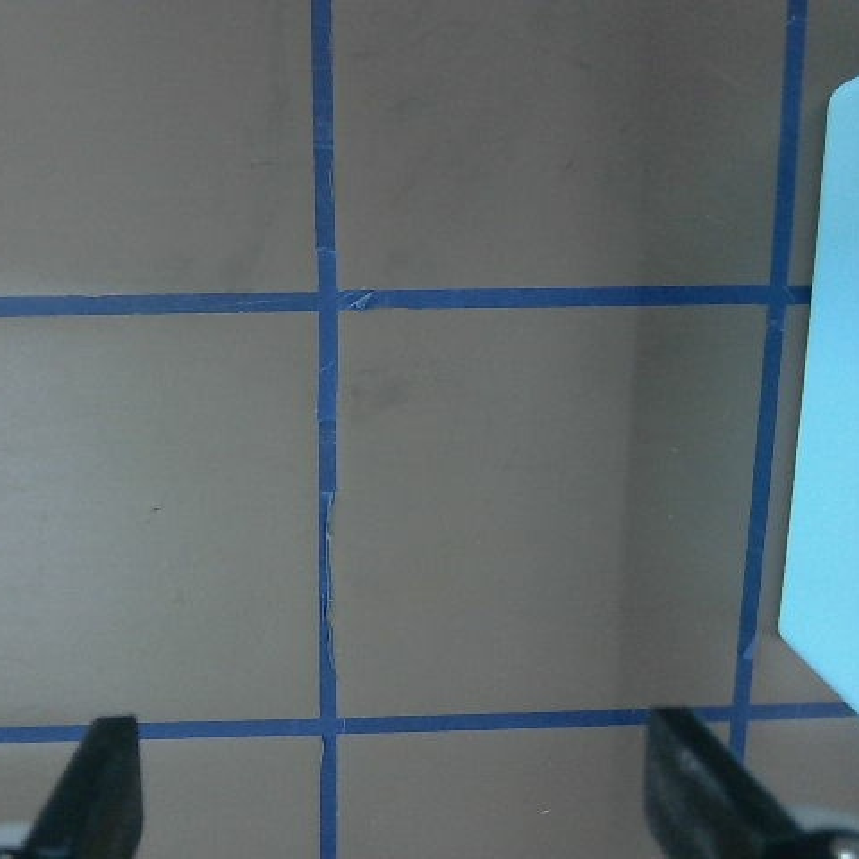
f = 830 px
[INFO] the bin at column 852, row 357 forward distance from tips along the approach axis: 0.251 m
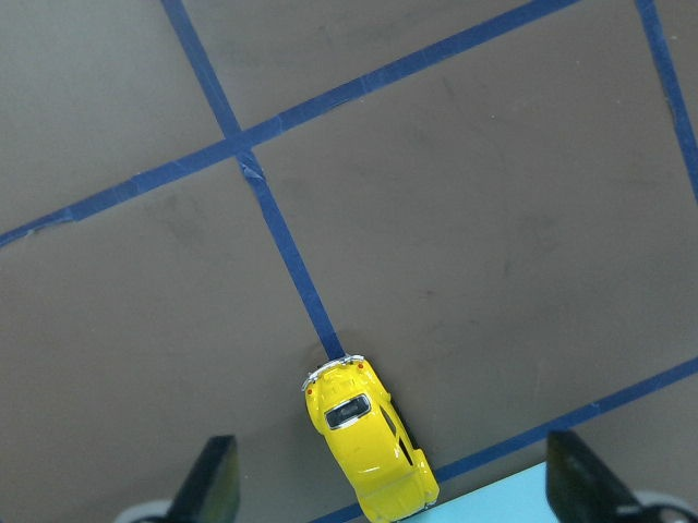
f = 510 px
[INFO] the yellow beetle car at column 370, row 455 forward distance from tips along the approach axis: 0.111 m
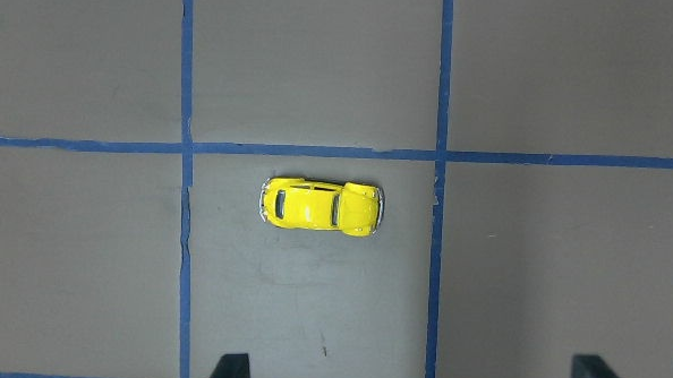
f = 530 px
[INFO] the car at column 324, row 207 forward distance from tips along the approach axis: 0.305 m
